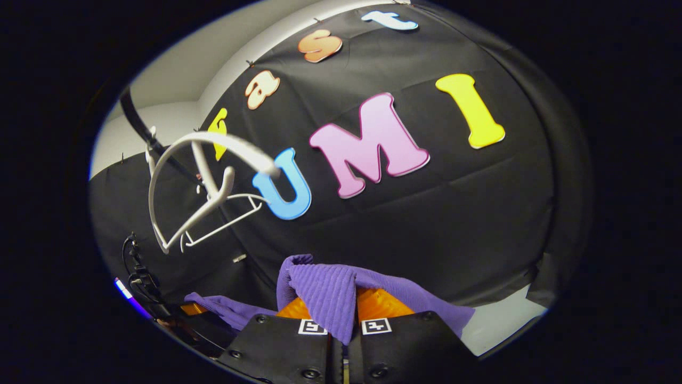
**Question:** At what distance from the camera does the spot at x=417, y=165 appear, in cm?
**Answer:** The spot at x=417, y=165 sits about 45.2 centimetres away.

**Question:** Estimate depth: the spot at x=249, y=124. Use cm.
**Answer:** It's roughly 65.6 centimetres from the lens.

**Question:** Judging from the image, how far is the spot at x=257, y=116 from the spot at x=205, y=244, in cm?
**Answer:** 91.0 centimetres or so.

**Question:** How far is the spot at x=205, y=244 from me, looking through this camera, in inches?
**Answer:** I'd estimate 30.3 inches.

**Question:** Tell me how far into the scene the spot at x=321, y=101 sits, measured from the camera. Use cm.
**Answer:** I'd estimate 50.9 centimetres.

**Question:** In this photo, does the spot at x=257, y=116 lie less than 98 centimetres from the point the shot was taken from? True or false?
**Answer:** True

